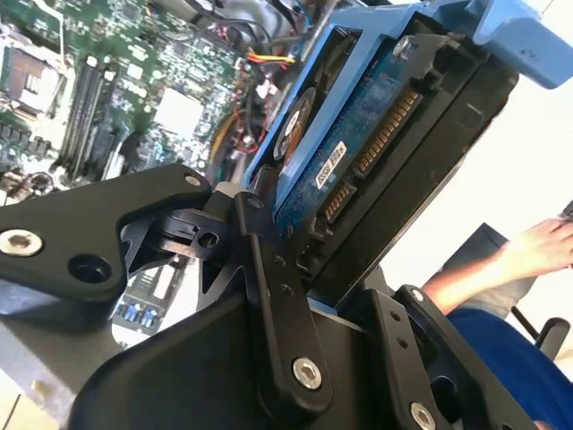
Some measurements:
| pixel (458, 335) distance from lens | 104 mm |
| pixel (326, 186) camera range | 105 mm |
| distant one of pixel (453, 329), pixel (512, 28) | pixel (453, 329) |
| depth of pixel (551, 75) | 72 mm |
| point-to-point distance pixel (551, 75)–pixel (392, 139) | 34 mm |
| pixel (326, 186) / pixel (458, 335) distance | 59 mm |
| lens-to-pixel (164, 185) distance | 94 mm |
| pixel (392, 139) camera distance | 90 mm |
